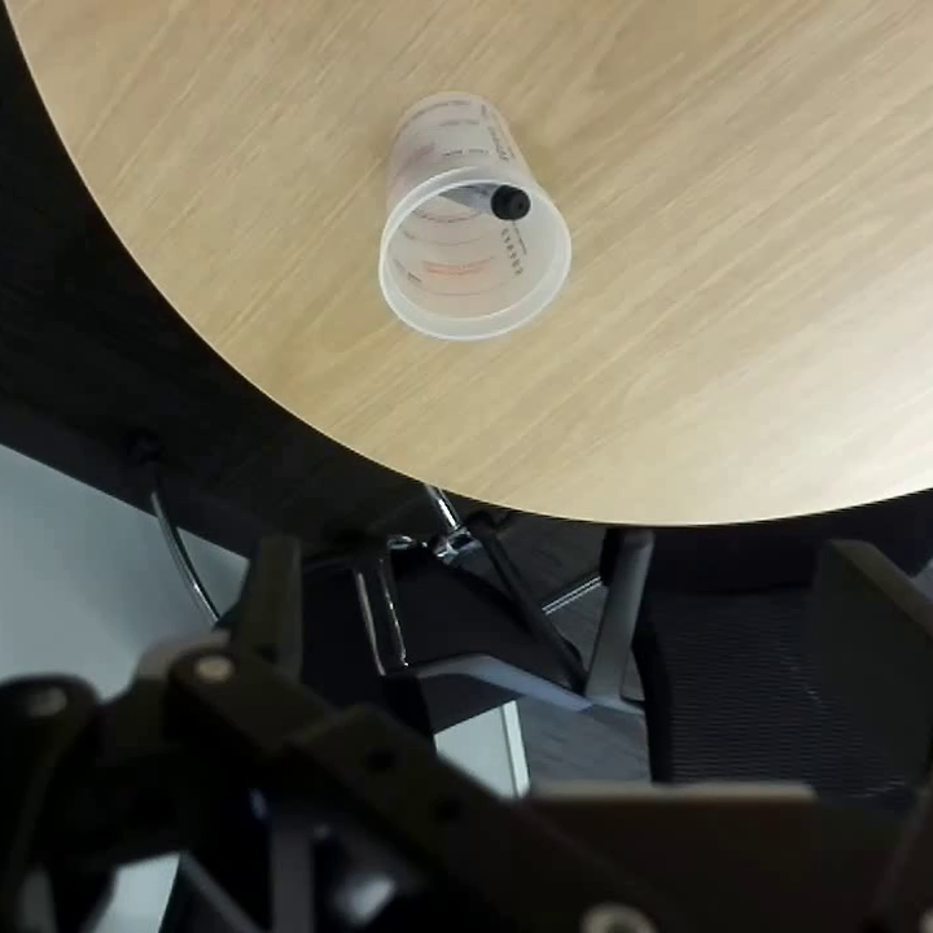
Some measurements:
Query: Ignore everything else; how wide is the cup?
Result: That'd be about 81 mm.
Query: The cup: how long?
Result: 126 mm end to end.
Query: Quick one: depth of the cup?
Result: Estimated at 461 mm.
